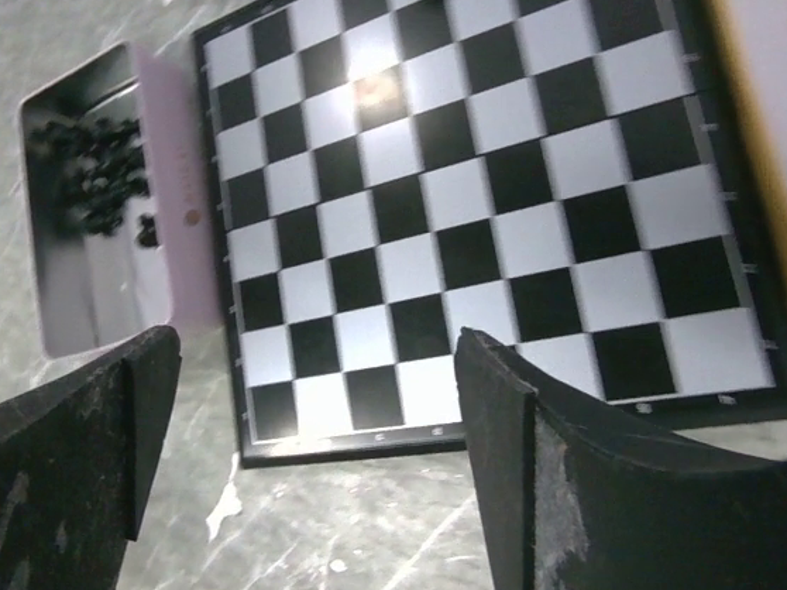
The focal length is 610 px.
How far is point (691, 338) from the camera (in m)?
0.260
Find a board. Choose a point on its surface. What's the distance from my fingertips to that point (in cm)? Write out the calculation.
Where the fingertips would meet: at (316, 341), depth ≈ 14.9 cm
Board: at (480, 171), depth ≈ 30.9 cm
Forward = object depth - fingertip depth = 30.9 - 14.9 = 16.0 cm
Right of the fingertips ≈ 7.7 cm
Down from the fingertips ≈ -6.5 cm
Total distance = sqrt(forward^2 + right^2 + down^2) = sqrt(16.0^2 + 7.7^2 + (-6.5)^2) = 18.9 cm
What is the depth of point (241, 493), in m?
0.374
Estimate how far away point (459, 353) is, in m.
0.142
